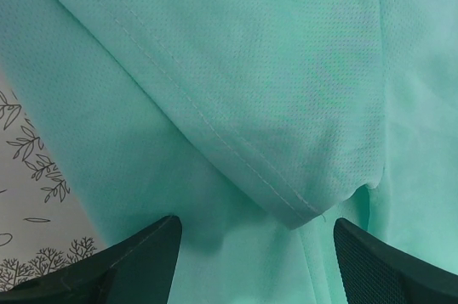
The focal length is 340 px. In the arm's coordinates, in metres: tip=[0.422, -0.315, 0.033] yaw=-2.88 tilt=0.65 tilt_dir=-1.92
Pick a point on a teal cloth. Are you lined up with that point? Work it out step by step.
Teal cloth: pixel (234, 105)
Going straight down, the gripper lands at: (244, 213)
Gap right in the picture ≈ -0.006 m
Gap up in the picture ≈ 0.052 m
Picture right, in the arm's axes = (cos(yaw), sin(yaw)) = (cos(-2.88), sin(-2.88)) = (-0.966, -0.259)
Picture up, in the arm's axes = (-sin(yaw), cos(yaw)) = (0.259, -0.966)
Move = gap right × picture right + gap up × picture up = -0.006 × (-0.966, -0.259) + 0.052 × (0.259, -0.966) = (0.019, -0.049) m
New position = tip + move = (0.422, -0.315) + (0.019, -0.049) = (0.441, -0.364) m
Distance to move = √(0.019² + (-0.049)²) = 0.053 m
Lined up (within 0.02 m)? 0.053 ≥ 0.02, so no
